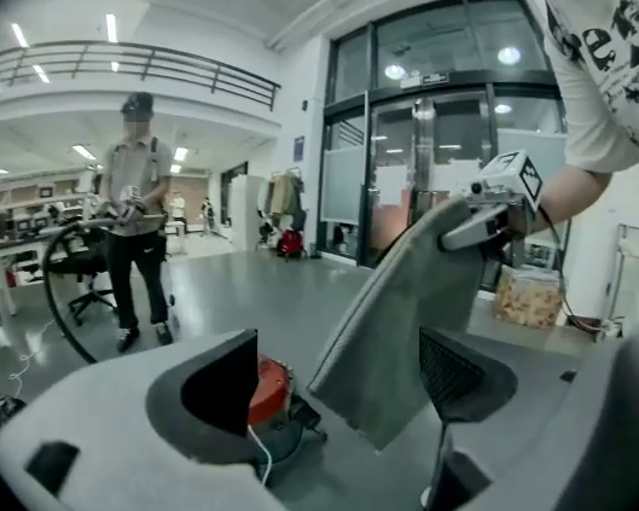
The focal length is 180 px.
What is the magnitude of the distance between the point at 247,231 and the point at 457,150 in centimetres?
416.9

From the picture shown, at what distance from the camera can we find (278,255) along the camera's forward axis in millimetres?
3551

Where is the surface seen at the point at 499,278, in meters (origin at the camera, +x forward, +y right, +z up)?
(1.664, 2.245, -0.333)

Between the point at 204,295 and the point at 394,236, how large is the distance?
98.76 inches

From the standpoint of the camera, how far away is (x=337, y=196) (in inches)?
121.19

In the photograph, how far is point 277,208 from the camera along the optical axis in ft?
9.437

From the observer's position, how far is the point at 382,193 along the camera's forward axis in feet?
8.086

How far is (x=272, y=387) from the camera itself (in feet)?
1.455

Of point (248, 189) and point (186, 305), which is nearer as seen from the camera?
point (186, 305)

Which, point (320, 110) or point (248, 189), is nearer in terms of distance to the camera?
point (320, 110)

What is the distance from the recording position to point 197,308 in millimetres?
1597

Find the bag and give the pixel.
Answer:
[396, 323]

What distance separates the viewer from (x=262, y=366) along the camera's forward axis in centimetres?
51.9

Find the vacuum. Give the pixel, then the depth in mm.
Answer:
(271, 384), 452 mm

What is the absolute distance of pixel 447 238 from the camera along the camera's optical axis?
17.4 cm

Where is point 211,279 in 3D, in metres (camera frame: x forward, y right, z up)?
(2.278, -1.423, -0.329)

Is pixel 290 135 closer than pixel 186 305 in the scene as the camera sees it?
No

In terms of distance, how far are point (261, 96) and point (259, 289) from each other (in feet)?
13.344

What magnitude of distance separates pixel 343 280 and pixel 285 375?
74.73 inches
